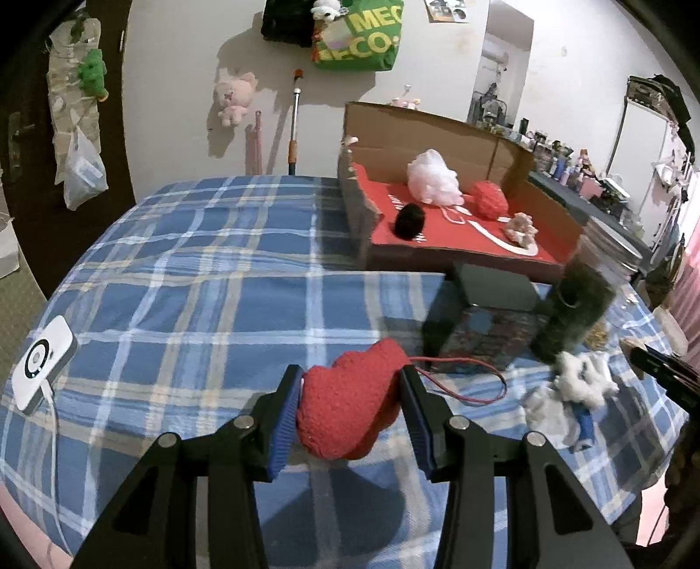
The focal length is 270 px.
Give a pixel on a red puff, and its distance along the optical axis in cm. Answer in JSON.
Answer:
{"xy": [490, 199], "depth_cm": 36.7}

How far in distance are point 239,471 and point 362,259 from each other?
0.20 meters

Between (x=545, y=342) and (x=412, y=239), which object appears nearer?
(x=545, y=342)

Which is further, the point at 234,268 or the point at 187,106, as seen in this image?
the point at 187,106

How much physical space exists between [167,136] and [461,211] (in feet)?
4.48

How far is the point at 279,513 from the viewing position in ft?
0.33

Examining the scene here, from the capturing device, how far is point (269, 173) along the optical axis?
1147 millimetres

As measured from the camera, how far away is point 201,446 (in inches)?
2.57

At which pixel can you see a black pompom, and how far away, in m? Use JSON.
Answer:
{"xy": [410, 222], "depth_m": 0.276}

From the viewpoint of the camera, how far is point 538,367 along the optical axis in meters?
0.18

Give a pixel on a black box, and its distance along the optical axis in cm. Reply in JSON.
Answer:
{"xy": [490, 315], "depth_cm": 13.8}

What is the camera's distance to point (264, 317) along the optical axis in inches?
7.47

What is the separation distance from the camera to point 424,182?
0.35 meters

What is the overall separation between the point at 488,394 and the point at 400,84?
1.28 metres

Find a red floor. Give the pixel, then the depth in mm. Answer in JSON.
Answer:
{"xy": [464, 239], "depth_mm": 315}

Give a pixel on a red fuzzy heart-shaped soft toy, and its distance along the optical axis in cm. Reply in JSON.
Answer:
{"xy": [350, 405], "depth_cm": 10.3}

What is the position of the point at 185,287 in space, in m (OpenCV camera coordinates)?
(-0.143, -0.014, 0.200)

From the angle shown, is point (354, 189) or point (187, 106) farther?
point (187, 106)

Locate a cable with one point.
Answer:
(53, 433)

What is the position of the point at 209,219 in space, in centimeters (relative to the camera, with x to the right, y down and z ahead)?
(-17.1, -10.1, 28.2)

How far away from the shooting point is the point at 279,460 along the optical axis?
0.07 metres

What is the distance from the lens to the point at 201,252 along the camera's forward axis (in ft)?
0.77

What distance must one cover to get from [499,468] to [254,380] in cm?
14.0
